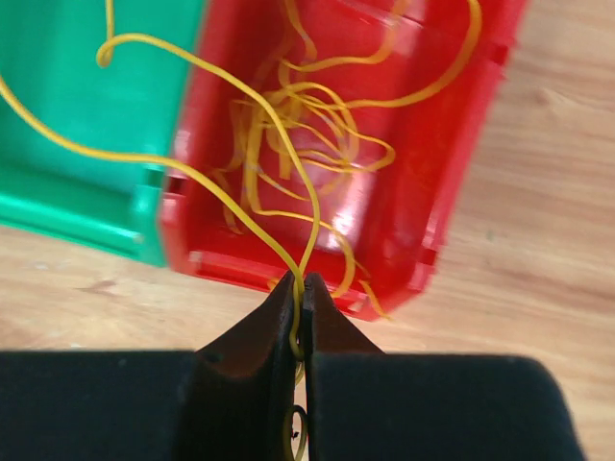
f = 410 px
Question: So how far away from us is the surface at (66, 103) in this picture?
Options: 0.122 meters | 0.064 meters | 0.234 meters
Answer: 0.234 meters

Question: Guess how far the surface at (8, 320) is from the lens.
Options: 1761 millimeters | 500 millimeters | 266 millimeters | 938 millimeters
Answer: 266 millimeters

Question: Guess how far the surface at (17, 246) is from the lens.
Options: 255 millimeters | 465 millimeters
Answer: 255 millimeters

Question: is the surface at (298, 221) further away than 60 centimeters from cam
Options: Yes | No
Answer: No

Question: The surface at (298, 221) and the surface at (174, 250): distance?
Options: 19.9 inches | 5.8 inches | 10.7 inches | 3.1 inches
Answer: 3.1 inches

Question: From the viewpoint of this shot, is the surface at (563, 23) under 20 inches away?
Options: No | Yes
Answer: Yes

